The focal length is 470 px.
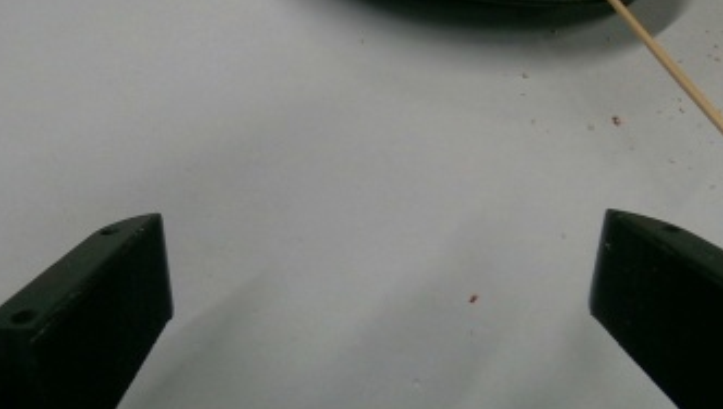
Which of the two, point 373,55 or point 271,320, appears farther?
point 373,55

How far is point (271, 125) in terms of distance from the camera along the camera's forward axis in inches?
6.04

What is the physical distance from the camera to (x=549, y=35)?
195mm

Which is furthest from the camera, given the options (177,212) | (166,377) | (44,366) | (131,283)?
(177,212)

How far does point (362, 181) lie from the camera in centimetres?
14.5

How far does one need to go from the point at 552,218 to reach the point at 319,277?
73mm

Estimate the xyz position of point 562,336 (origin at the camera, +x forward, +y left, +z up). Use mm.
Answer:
(126, -52, -34)

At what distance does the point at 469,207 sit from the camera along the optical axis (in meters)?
0.146

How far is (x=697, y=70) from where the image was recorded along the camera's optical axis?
0.193 meters

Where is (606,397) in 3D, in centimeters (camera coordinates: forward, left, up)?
(11.8, -5.9, -4.7)

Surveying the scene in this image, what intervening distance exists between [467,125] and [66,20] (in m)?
0.155

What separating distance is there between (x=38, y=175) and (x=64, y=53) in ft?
0.182

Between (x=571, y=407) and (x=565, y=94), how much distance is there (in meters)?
0.111

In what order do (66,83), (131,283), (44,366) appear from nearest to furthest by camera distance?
1. (44,366)
2. (131,283)
3. (66,83)

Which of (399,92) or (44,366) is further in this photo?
(399,92)

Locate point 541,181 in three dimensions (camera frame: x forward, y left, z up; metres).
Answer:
(0.154, -0.057, 0.007)

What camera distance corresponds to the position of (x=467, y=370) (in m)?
0.118

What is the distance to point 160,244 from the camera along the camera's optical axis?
3.43 inches

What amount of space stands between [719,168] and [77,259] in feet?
0.623

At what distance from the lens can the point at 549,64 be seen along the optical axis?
186mm

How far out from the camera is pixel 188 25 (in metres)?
0.177

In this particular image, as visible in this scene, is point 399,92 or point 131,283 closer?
point 131,283

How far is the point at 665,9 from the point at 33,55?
259 mm
